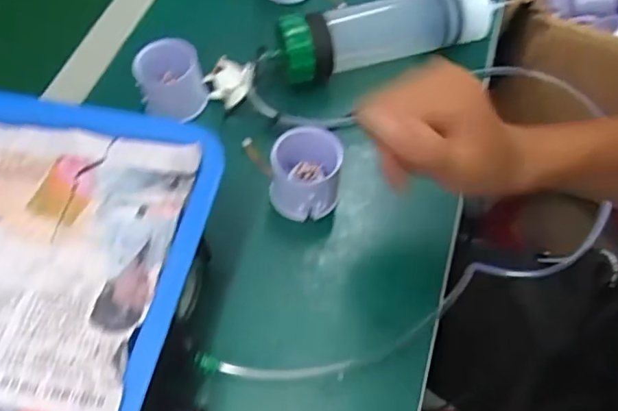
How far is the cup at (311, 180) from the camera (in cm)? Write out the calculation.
Edge pixels: (302, 126), (302, 222)
True span ≈ 7.5 cm
Apparent span = 222 - 126 = 96 px
Focal length ≈ 550 px
Distance = focal length × true span / apparent span = 550 × 7.5 / 96 = 43.0 cm
